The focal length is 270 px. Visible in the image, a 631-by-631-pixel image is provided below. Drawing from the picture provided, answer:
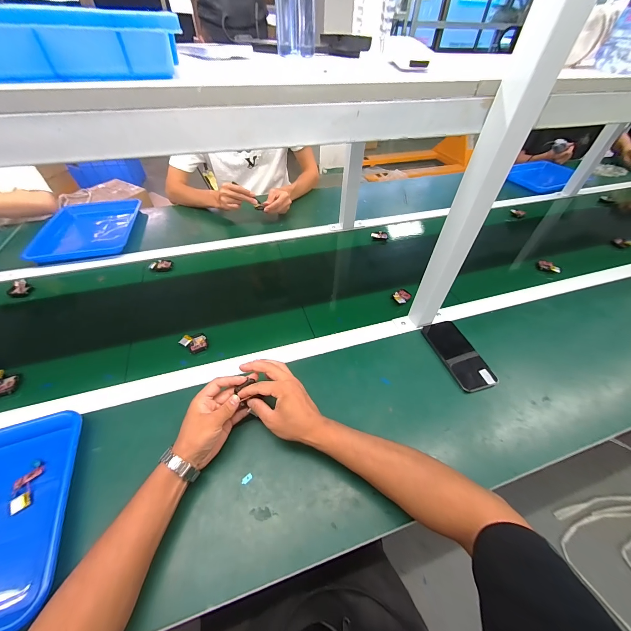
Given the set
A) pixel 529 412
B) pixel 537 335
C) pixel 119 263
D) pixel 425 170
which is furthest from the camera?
pixel 425 170

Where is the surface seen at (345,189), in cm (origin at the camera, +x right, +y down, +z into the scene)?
(8.6, -36.2, 78.1)

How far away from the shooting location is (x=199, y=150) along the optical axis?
283 millimetres

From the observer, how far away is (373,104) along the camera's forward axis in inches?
11.85

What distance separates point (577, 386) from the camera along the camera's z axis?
0.496m

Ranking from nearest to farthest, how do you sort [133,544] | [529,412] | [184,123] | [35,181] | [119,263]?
[184,123], [133,544], [529,412], [119,263], [35,181]

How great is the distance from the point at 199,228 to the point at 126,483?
0.750 m

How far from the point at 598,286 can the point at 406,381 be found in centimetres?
58.0

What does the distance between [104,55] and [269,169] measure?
0.848m

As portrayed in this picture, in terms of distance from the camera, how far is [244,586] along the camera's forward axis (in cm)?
32.4

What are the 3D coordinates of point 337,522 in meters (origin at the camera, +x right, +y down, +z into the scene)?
(0.030, 0.281, 0.367)

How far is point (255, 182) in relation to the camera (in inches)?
40.72

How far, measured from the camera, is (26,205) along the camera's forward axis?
33.24 inches

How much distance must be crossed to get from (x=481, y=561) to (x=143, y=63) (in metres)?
0.596

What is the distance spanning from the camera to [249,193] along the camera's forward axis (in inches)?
32.40

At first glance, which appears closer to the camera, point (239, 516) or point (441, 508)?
point (441, 508)

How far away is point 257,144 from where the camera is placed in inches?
11.73

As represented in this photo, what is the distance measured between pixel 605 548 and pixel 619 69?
1.251m

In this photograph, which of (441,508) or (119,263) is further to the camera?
(119,263)

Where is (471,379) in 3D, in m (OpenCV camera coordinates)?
(0.289, 0.119, 0.504)

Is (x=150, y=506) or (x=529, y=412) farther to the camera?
(x=529, y=412)

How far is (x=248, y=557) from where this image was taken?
34.2 cm

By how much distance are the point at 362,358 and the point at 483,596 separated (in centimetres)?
33.8
